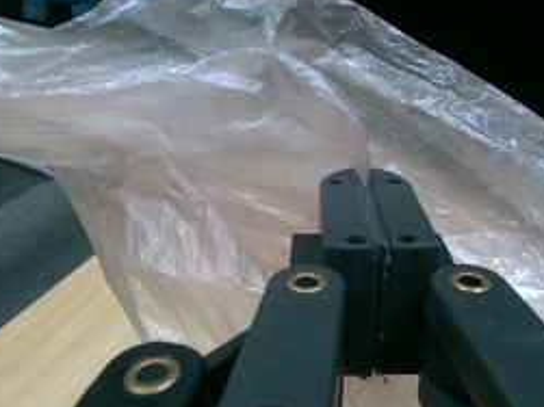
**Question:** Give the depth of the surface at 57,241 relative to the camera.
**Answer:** 1.568 m

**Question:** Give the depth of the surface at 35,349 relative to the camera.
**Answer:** 0.414 m

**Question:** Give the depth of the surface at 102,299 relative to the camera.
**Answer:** 0.452 m

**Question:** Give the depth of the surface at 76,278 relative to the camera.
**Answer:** 0.477 m

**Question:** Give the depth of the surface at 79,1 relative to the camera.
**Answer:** 1.845 m

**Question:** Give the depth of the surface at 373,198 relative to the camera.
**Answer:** 0.108 m

